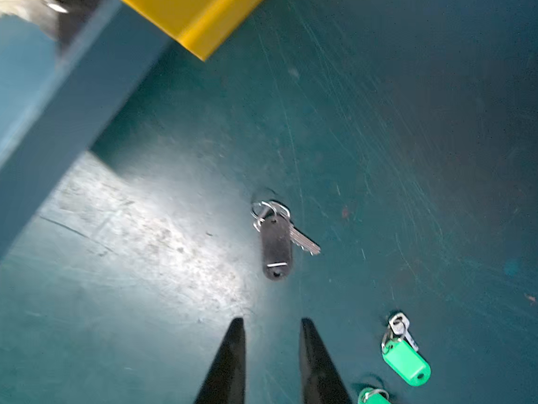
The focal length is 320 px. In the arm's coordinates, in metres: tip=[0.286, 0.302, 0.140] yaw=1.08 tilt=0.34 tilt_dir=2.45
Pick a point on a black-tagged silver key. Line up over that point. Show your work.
Black-tagged silver key: pixel (276, 225)
Where the gripper would land: (251, 215)
Offset right in the image ≈ 0.018 m
Offset up in the image ≈ -0.006 m
Image right, in the arm's axes = (cos(yaw), sin(yaw)) = (cos(1.08), sin(1.08)) = (0.471, 0.882)
Image up, in the arm's axes = (-sin(yaw), cos(yaw)) = (-0.882, 0.471)
Move = offset right × image right + offset up × image up = 0.018 × (0.471, 0.882) + (-0.006) × (-0.882, 0.471) = (0.014, 0.013) m
New position = tip + move = (0.286, 0.302) + (0.014, 0.013) = (0.300, 0.315) m
Length of the move = √(0.014² + 0.013²) = 0.019 m
Lined up to begin with (within 0.02 m)? 0.019 < 0.02, so yes
